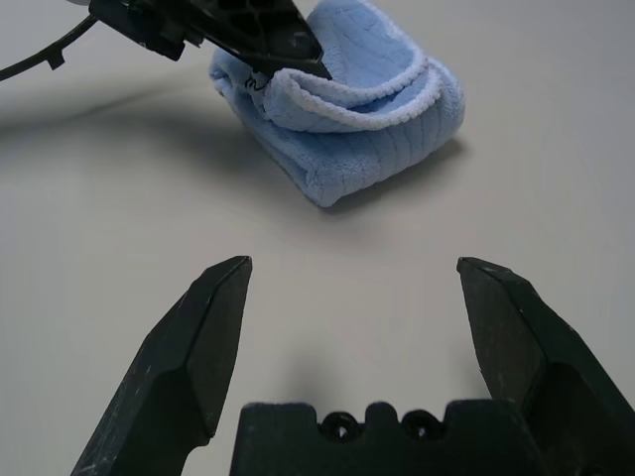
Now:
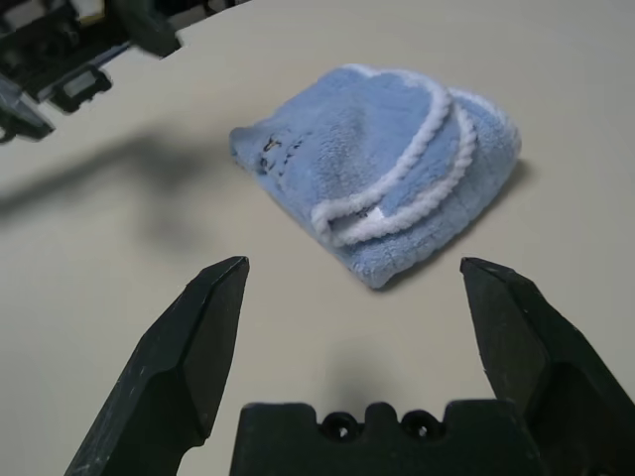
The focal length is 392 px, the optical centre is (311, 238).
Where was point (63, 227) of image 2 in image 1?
[23, 106]
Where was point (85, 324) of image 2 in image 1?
[53, 196]
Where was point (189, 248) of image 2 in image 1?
[160, 144]
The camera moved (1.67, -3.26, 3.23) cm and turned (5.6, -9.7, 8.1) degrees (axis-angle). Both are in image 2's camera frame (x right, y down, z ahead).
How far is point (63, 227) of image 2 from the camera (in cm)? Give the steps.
In image 1: (23, 106)
Lens distortion: small
Corrected for the turn = (23, 106) rotated by (-5.6, 9.7, -8.1) degrees = (108, 190)
Disparity in x = 108 - 63 = 45 px
Pixels from centre = 108 - 311 = -203 px
Depth = (focal length × move right - pixels from centre × move ahead) / disparity = (392 × 1.67 - (-203) × 3.23) / 45 = (654.64 - (-655.69)) / 45 = 1310.33 / 45 = 29.1 cm
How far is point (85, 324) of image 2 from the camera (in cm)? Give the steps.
In image 1: (53, 196)
Lens distortion: small
Corrected for the turn = (53, 196) rotated by (-5.6, 9.7, -8.1) degrees = (139, 265)
Disparity in y = 265 - 324 = -59 px
Pixels from centre = 265 - 238 = 27 px
Depth = (focal length × move down - pixels from centre × move ahead) / disparity = (392 × (-3.26) - 27 × 3.23) / (-59) = (-1277.92 - 87.21) / (-59) = -1365.13 / (-59) = 23.1 cm
